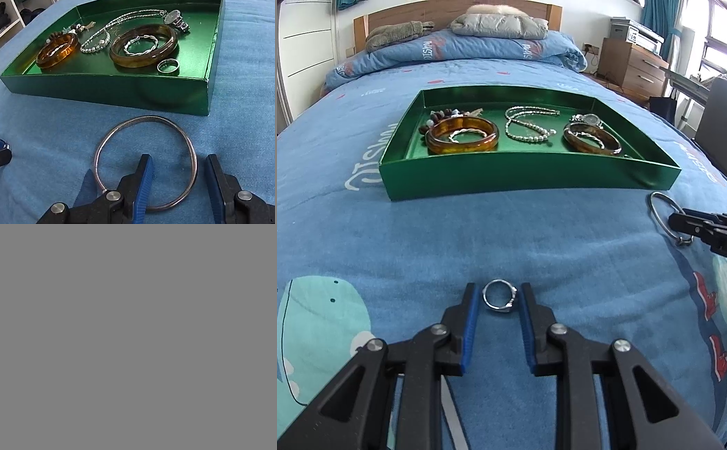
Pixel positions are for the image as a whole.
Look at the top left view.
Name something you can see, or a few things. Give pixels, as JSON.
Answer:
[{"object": "large thin silver hoop bangle", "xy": [192, 156]}, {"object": "plain silver band ring", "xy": [168, 65]}]

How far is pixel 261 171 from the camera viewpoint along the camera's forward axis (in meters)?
0.090

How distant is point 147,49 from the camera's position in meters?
0.197

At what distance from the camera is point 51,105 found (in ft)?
0.637

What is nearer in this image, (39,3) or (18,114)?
(18,114)

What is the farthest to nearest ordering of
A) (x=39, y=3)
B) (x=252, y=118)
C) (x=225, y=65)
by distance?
(x=39, y=3) → (x=225, y=65) → (x=252, y=118)

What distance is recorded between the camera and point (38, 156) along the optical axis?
0.510 ft

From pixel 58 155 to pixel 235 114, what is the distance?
144 millimetres

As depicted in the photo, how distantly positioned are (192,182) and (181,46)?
141 millimetres

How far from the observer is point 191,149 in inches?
4.46

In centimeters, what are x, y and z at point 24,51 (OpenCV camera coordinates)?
(-19.9, -9.8, 26.8)

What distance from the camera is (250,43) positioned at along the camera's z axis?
6.48 inches

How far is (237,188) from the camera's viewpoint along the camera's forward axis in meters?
0.072

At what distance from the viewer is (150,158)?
0.112 metres

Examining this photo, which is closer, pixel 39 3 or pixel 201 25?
pixel 201 25

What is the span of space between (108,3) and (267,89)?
1.028ft

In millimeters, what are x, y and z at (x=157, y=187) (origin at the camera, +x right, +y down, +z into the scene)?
(11, 46, 107)

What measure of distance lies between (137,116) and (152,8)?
0.731 feet
